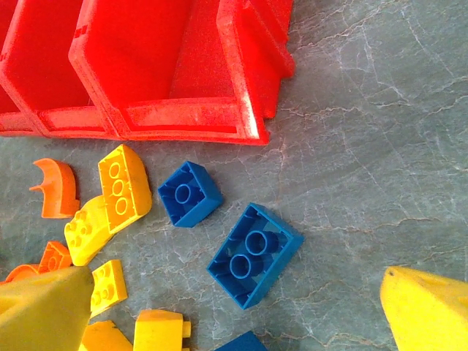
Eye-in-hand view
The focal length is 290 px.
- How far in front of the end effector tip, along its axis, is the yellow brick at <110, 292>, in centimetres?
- ~8.8 centimetres
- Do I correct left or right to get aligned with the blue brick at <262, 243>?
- right
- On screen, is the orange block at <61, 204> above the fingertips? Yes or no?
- yes
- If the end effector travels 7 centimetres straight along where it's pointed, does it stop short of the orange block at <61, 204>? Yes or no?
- yes
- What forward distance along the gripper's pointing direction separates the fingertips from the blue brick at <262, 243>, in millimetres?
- ~62 millimetres
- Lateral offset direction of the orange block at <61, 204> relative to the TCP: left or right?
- left
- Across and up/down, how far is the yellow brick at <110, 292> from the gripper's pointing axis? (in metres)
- 0.098 metres left; 0.107 metres down
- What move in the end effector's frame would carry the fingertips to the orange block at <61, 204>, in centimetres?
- 16.5 centimetres left; 7.0 centimetres down; 15.7 centimetres forward
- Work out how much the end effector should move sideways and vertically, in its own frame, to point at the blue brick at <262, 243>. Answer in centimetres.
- 1.4 centimetres right; 3.6 centimetres down
